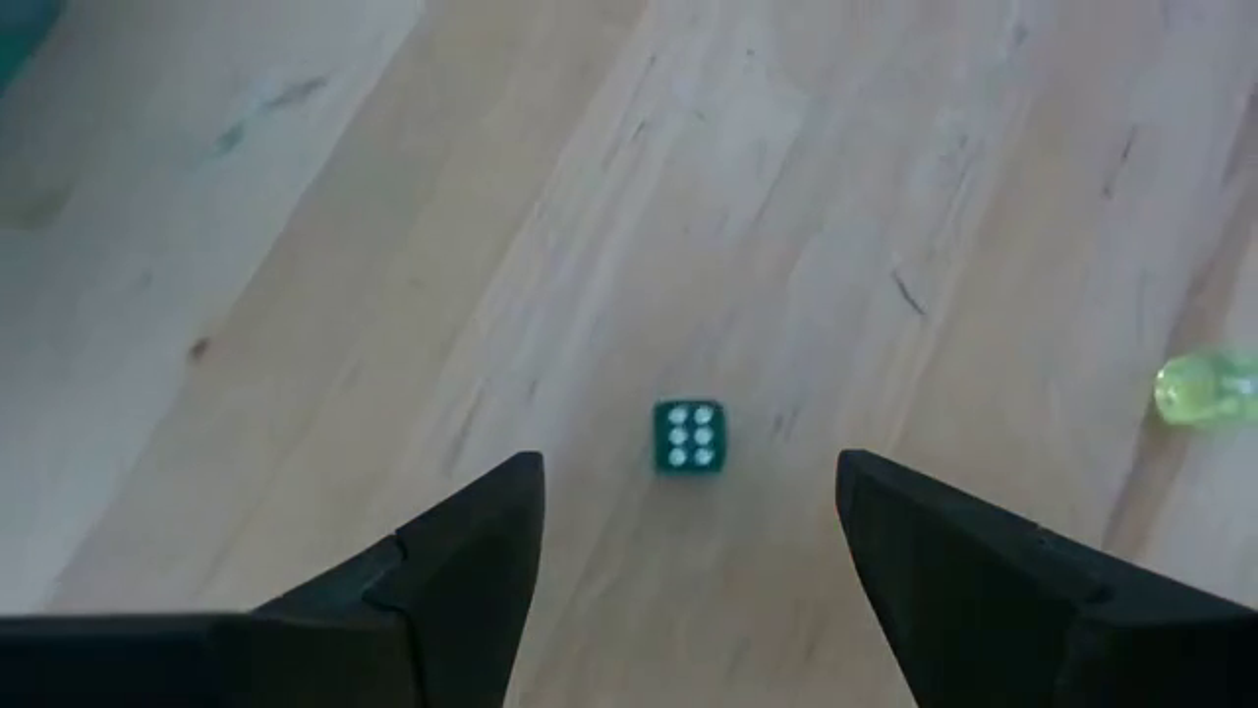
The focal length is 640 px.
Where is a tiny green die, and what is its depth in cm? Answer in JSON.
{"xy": [688, 433], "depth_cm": 12.3}
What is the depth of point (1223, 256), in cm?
14.2
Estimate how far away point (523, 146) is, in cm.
14.5
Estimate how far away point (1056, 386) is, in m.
0.136
